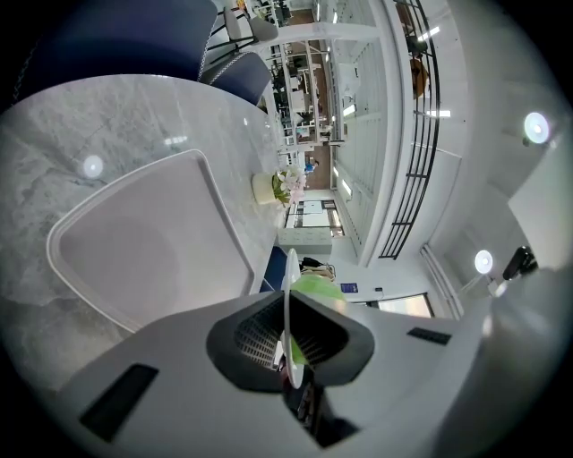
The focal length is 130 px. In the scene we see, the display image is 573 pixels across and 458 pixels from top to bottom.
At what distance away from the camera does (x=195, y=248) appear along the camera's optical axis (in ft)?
0.740

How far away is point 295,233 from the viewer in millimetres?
4703

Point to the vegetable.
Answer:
(316,287)

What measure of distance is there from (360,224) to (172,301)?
4496 mm

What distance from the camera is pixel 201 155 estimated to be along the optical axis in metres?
0.212

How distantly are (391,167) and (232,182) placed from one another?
2958mm

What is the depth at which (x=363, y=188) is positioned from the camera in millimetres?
3505

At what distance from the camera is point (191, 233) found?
21.6cm

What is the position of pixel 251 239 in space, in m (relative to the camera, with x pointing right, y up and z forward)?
(-0.125, -0.049, 0.479)

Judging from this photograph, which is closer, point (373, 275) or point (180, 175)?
point (180, 175)

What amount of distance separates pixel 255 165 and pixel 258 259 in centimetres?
39.2

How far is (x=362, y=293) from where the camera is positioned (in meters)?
2.940

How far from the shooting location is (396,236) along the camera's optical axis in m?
3.201

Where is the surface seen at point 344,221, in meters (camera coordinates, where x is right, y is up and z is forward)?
(2.342, 0.176, 5.188)

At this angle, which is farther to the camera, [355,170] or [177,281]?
[355,170]

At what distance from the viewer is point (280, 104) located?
2.925 metres

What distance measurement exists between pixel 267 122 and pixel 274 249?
89.4 cm
